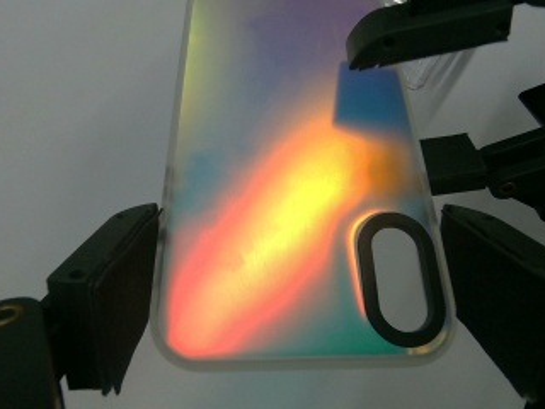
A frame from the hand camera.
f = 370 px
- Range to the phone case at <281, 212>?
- 9.7 cm
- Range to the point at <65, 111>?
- 25.9 cm
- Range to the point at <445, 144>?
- 14.3 cm
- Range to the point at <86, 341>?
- 6.5 cm
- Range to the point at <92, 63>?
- 27.7 cm
